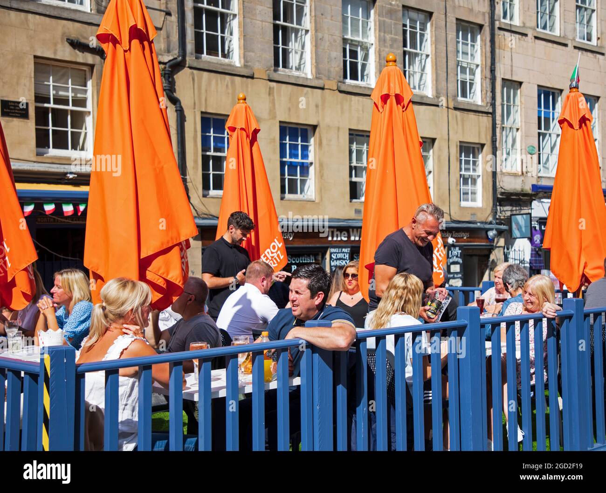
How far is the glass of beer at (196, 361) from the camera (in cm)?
448.0
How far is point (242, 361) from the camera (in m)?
4.641
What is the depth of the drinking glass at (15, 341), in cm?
534.8
